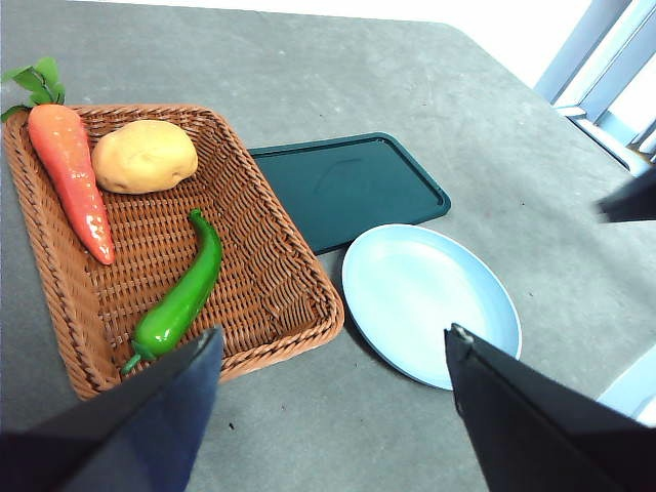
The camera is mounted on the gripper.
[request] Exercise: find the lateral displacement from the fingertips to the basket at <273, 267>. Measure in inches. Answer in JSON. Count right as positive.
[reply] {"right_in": -2.3}
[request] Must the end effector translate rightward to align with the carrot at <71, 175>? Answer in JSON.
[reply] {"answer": false}
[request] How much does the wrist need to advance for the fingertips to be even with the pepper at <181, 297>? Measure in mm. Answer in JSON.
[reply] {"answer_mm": 217}
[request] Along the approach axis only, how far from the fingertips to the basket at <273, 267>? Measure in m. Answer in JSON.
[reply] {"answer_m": 0.279}
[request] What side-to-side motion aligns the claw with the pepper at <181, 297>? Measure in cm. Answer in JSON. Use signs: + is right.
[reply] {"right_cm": -11.9}
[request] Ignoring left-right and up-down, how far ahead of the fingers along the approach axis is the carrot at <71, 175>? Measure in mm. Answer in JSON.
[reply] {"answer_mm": 271}
